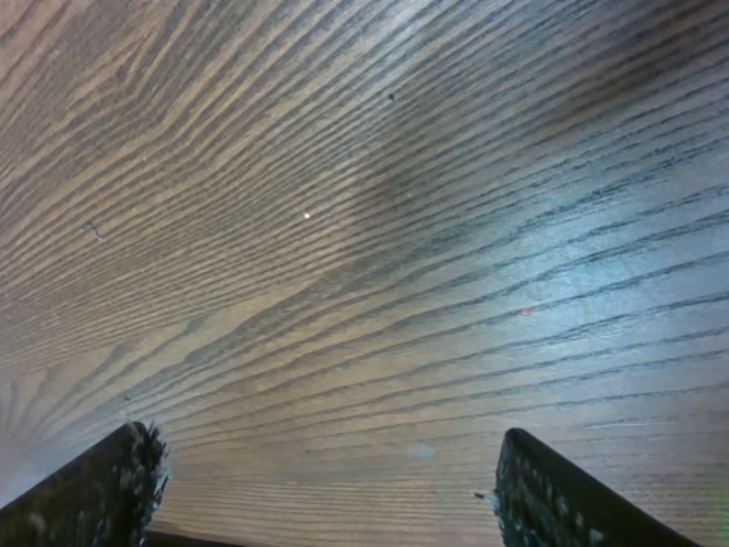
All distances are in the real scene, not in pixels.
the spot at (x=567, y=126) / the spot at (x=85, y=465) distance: 116 mm.
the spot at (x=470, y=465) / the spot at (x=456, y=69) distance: 158 mm.
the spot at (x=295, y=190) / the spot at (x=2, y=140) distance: 137 mm.
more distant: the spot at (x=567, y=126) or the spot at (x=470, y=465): The spot at (x=470, y=465).
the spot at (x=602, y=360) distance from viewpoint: 151 mm.
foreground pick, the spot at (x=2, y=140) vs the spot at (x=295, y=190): The spot at (x=295, y=190).
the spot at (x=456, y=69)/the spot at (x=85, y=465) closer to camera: The spot at (x=85, y=465).
